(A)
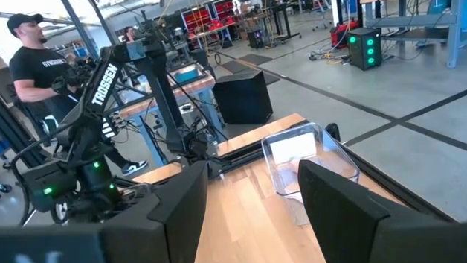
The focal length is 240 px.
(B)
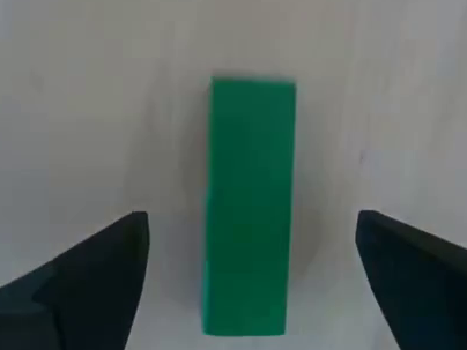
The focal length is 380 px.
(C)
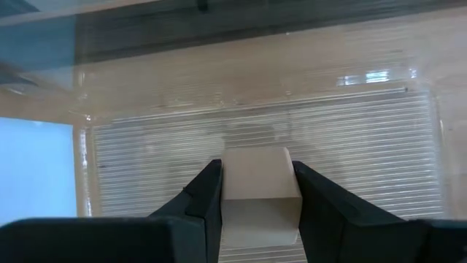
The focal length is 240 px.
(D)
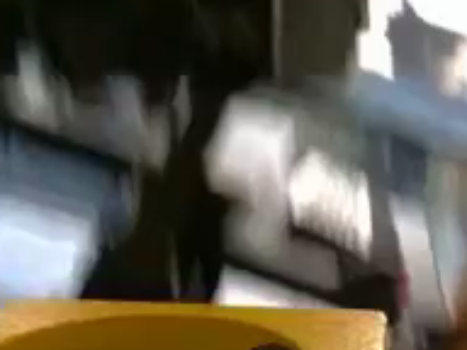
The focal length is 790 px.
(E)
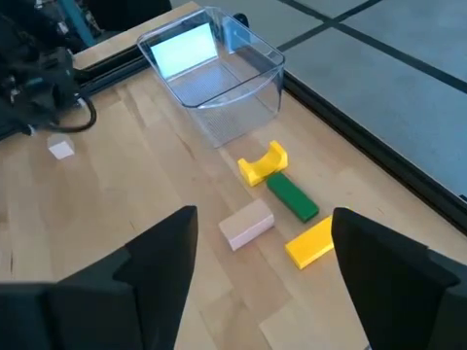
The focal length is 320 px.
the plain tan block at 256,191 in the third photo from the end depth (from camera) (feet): 0.3
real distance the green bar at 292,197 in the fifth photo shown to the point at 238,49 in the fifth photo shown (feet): 1.1
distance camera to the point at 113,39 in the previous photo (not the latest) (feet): 1.4
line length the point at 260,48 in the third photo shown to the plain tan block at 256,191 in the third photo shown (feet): 0.3
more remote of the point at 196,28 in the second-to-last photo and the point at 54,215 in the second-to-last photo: point at 54,215 in the second-to-last photo
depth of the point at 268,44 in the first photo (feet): 19.1
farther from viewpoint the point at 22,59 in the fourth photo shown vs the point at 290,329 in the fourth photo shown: point at 22,59 in the fourth photo shown
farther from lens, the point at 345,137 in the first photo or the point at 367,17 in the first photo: point at 367,17 in the first photo
